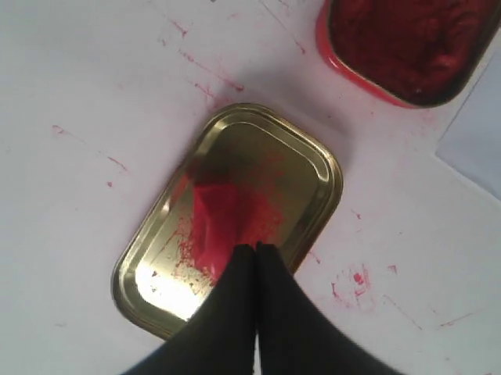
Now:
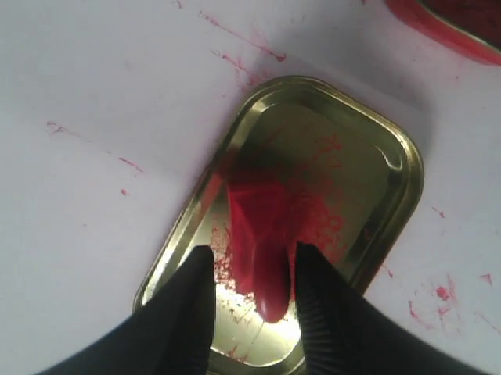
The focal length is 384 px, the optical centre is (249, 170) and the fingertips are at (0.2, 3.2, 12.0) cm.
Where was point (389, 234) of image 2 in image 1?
[316, 229]
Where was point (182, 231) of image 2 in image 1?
[155, 218]
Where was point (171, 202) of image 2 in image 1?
[147, 194]
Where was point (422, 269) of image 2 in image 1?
[342, 258]
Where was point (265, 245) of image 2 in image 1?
[221, 232]
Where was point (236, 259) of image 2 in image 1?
[196, 242]
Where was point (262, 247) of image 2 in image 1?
[218, 233]
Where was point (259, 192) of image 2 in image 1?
[218, 191]
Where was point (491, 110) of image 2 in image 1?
[397, 139]
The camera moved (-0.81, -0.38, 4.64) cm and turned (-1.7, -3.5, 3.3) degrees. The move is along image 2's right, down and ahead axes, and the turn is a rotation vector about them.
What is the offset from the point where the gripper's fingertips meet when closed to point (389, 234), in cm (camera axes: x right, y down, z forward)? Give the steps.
Same point in image 1: (316, 229)
Lens distortion: small
With the camera's turn undone = (316, 229) rotated by (1.7, 3.5, -3.3) degrees = (343, 213)
Shift in x = 343 - 389 = -46 px
Pixels from centre = 343 - 249 = 94 px
Depth = (focal length · move right - pixels from centre · move ahead) / shift = (384 · (-0.81) - 94 · 4.64) / (-46) = (-311.04 - 436.16) / (-46) = -747.2 / (-46) = 16.2 cm
Right of the camera = (x - centre x) · depth / focal length = (389 - 249) · 16.2 / 384 = 5.9 cm
Down from the camera = (y - centre y) · depth / focal length = (234 - 170) · 16.2 / 384 = 2.7 cm
From the fingertips = (right, down, depth) - fingertips = (5.9, 2.7, 16.2) - (0.2, 3.2, 12.0) = (5.7, -0.5, 4.2) cm
If I closed now, would that point be between the fingertips? no
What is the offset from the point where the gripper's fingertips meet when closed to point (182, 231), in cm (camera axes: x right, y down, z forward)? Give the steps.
Same point in image 1: (155, 218)
Lens distortion: small
With the camera's turn undone = (155, 218) rotated by (1.7, 3.5, -3.3) degrees = (182, 211)
Shift in y = 211 - 231 = -20 px
Pixels from centre = 211 - 170 = 41 px
Depth = (focal length · move down - pixels from centre · move ahead) / shift = (384 · (-0.38) - 41 · 4.64) / (-20) = (-145.92 - 190.24) / (-20) = -336.16 / (-20) = 16.8 cm
Right of the camera = (x - centre x) · depth / focal length = (182 - 249) · 16.8 / 384 = -2.9 cm
Down from the camera = (y - centre y) · depth / focal length = (231 - 170) · 16.8 / 384 = 2.7 cm
From the fingertips = (right, down, depth) - fingertips = (-2.9, 2.7, 16.8) - (0.2, 3.2, 12.0) = (-3.1, -0.5, 4.8) cm
If I closed now, would that point be between the fingertips? no
